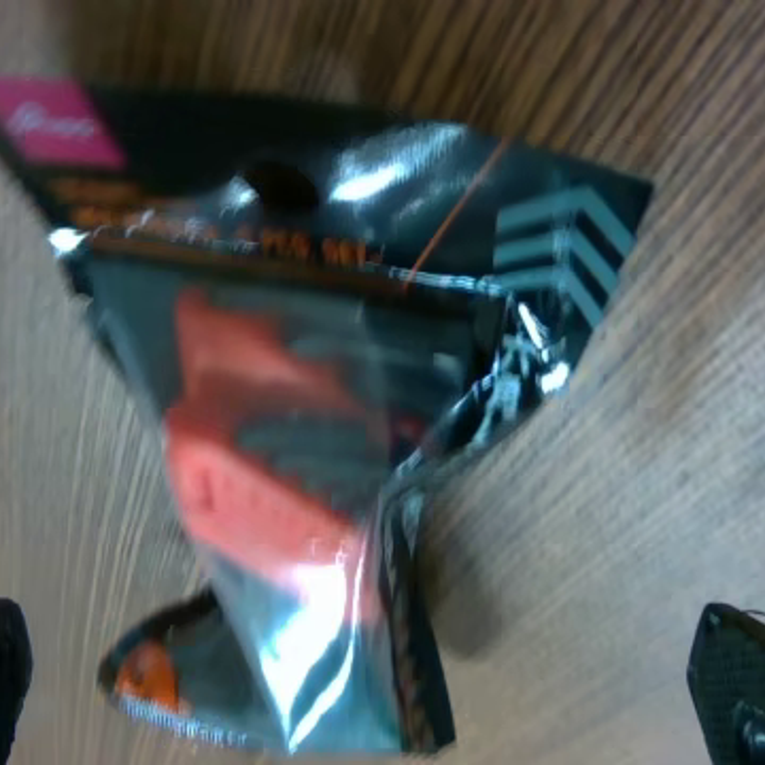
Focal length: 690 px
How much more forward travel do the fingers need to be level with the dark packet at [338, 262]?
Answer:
It's 1.9cm.
